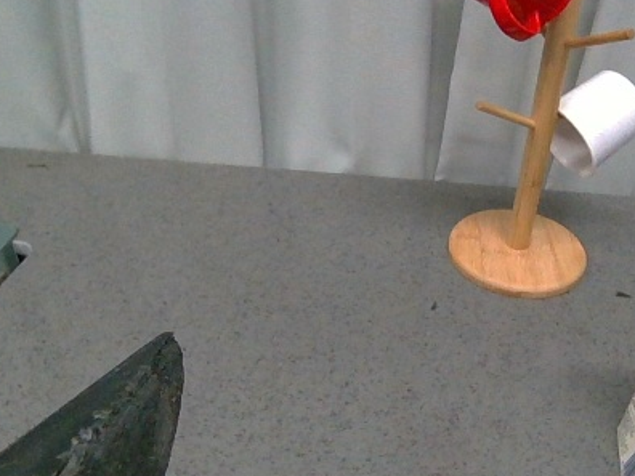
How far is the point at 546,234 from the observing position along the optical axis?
605mm

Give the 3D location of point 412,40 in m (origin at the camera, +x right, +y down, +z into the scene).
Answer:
(0.096, -0.197, 0.635)

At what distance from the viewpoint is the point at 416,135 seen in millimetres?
693

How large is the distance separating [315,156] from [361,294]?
23.0 cm

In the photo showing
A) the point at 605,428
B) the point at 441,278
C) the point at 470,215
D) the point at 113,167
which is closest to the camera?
the point at 605,428

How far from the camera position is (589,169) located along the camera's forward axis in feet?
1.76

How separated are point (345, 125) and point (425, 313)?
0.26m

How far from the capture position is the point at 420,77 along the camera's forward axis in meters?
0.66

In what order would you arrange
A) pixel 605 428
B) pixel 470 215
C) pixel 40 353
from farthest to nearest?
pixel 470 215 > pixel 40 353 > pixel 605 428

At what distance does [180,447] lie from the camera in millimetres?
424

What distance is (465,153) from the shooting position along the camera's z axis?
68.9 cm

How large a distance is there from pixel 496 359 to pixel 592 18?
0.35 metres

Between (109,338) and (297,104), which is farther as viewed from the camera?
(297,104)

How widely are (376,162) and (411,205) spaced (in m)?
0.08

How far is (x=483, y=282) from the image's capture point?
55.5 cm

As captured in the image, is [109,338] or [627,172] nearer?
[109,338]

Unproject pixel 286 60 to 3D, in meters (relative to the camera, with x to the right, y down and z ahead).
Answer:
(-0.031, -0.186, 0.677)

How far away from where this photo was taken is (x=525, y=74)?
2.061 ft

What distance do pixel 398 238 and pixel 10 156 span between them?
0.46 m

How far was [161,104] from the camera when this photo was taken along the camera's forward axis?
2.384 ft

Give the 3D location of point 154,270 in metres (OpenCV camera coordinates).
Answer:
(-0.143, 0.028, 0.587)

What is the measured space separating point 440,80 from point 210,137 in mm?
263

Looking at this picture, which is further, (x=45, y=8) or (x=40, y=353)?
(x=45, y=8)
